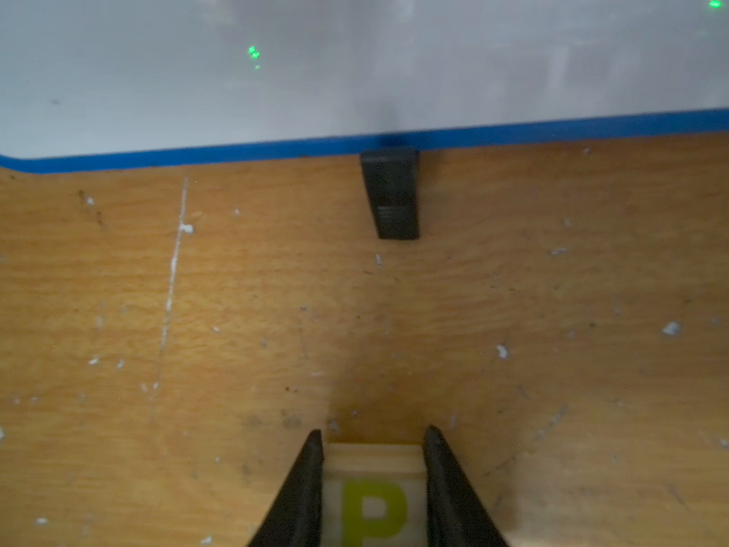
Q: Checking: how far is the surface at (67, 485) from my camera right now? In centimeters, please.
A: 11.8 centimeters
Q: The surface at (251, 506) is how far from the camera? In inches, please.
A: 4.2 inches
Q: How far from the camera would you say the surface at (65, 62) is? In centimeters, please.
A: 8.1 centimeters
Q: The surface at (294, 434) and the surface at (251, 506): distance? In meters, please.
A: 0.029 meters
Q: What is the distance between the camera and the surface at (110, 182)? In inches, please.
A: 4.5 inches
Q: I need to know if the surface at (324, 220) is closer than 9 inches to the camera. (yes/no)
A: yes
